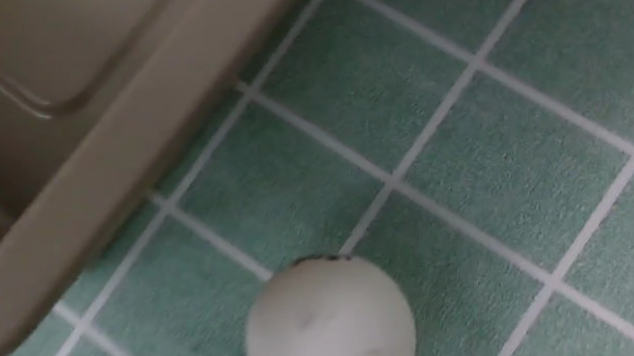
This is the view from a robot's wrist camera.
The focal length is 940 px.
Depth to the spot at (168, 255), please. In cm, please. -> 25.3
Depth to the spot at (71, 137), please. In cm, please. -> 26.5
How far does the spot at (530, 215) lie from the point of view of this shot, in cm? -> 24.6
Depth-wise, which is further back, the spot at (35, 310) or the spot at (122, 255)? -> spot at (122, 255)
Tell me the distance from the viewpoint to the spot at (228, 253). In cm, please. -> 25.2
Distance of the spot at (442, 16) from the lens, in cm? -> 26.3
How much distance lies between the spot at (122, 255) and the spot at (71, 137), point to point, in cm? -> 3.8
